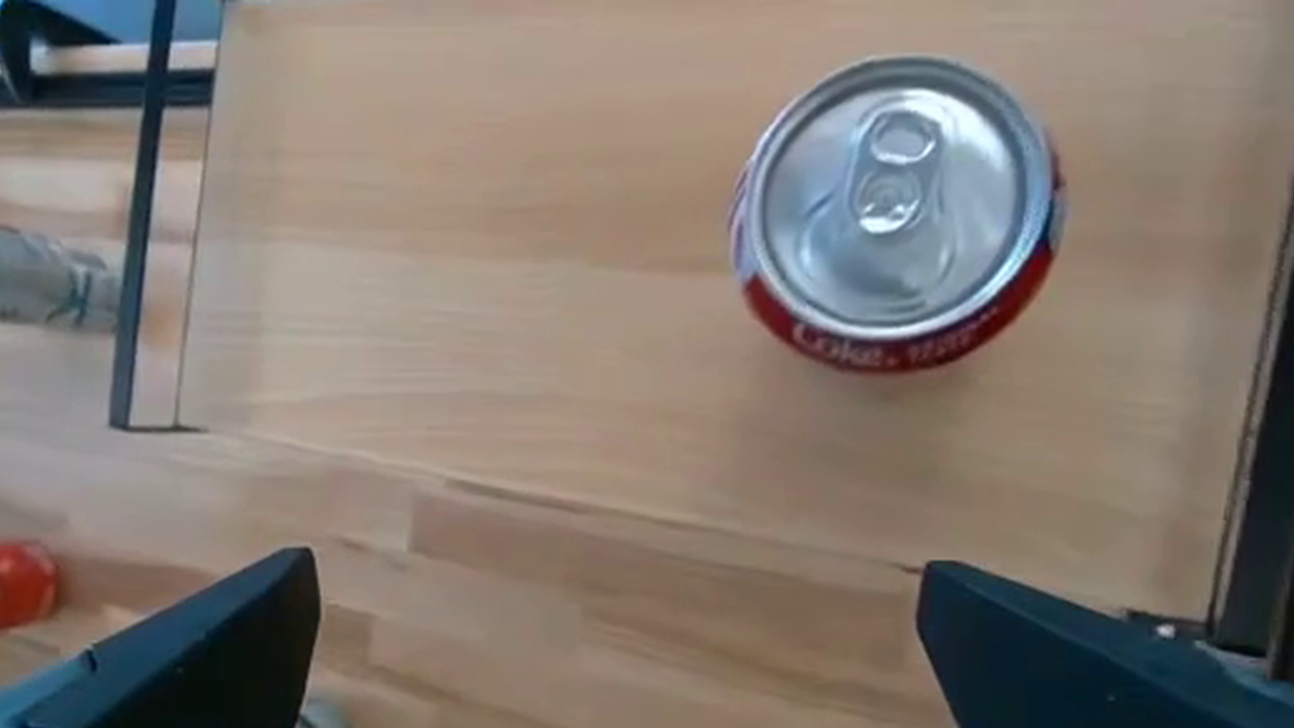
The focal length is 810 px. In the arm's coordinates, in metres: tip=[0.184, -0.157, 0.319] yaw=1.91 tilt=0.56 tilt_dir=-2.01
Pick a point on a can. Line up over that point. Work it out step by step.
Can: at (899, 208)
Where the gripper would land: (809, 515)
Gap right in the image ≈ 0.032 m
Gap up in the image ≈ 0.065 m
Image right, in the arm's axes = (cos(yaw), sin(yaw)) = (cos(1.91), sin(1.91)) = (-0.333, 0.943)
Image up, in the arm's axes = (-sin(yaw), cos(yaw)) = (-0.943, -0.333)
Move = gap right × image right + gap up × image up = 0.032 × (-0.333, 0.943) + 0.065 × (-0.943, -0.333) = (-0.072, 0.009) m
New position = tip + move = (0.184, -0.157) + (-0.072, 0.009) = (0.112, -0.148) m
Length of the move = √((-0.072)² + 0.009²) = 0.073 m
Lined up already (within 0.02 m)? 0.073 ≥ 0.02, so no
